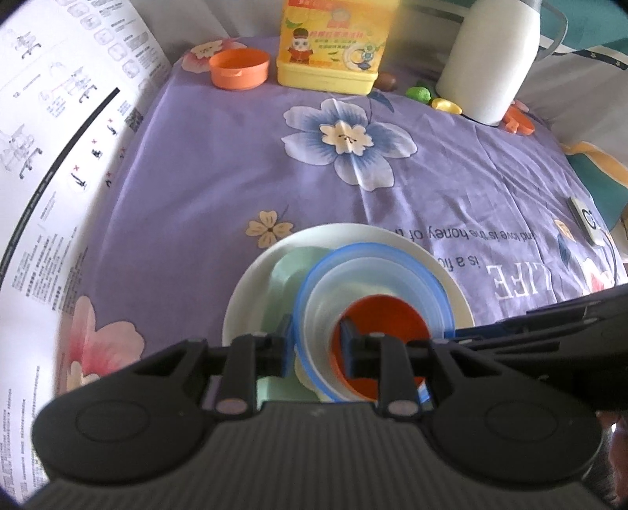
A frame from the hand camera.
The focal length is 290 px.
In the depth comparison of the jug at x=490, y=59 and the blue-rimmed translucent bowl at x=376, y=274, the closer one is the blue-rimmed translucent bowl.
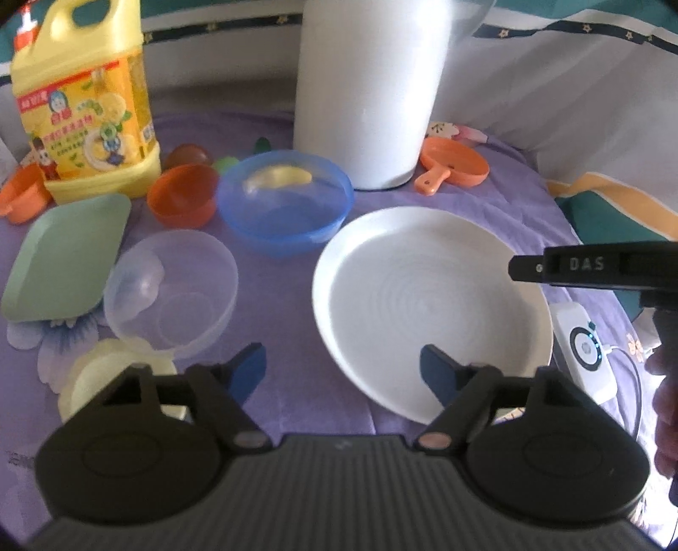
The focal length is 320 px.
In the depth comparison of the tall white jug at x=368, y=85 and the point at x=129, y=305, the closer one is the point at x=129, y=305.
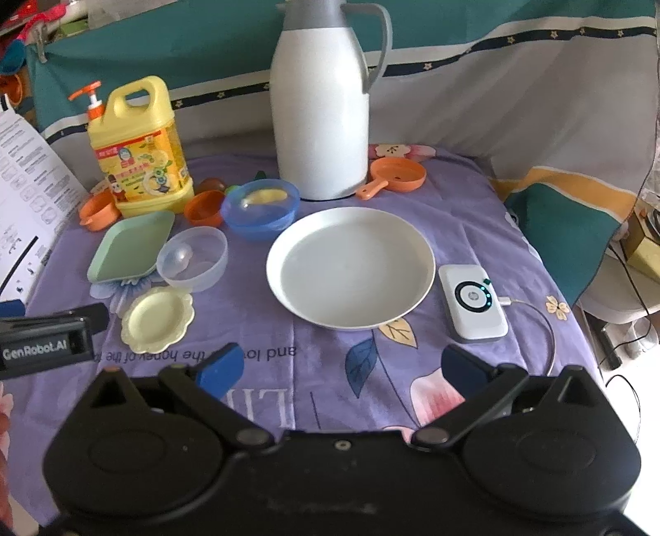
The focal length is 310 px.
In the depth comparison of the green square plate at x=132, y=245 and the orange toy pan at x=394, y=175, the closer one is the green square plate.
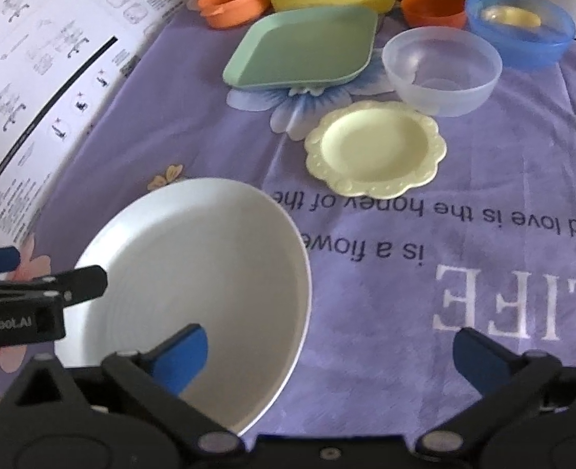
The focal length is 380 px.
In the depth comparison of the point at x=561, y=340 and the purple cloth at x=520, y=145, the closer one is the point at x=561, y=340.
